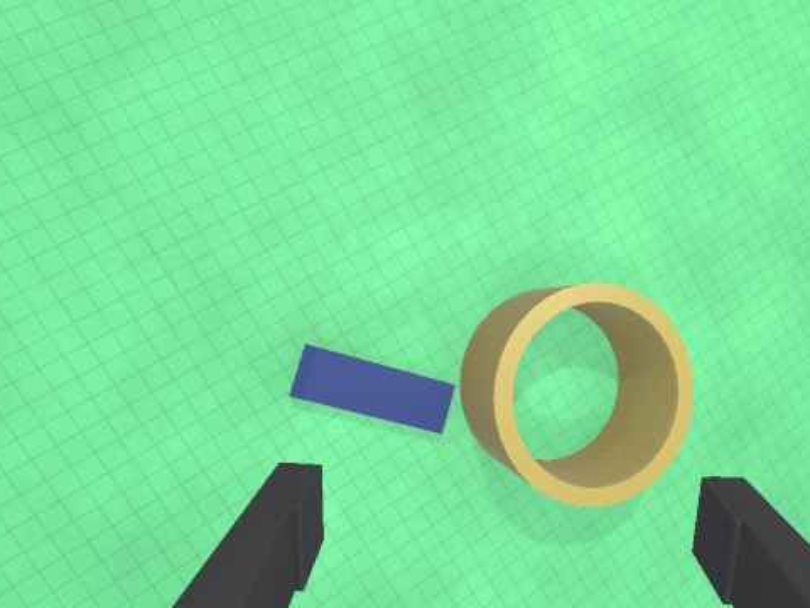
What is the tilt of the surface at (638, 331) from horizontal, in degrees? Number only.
90
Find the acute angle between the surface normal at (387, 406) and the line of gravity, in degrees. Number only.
0
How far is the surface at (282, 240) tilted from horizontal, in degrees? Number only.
0
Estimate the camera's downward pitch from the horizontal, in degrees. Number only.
79
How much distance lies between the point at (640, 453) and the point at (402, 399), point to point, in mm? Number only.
107
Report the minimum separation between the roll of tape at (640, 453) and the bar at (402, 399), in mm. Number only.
5
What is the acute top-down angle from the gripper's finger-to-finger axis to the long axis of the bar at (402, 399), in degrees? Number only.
15
